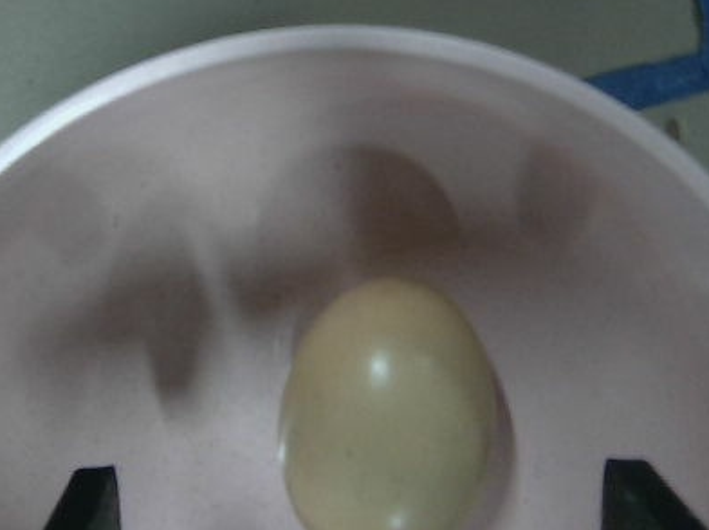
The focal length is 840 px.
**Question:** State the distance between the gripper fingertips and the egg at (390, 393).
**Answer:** 22 millimetres

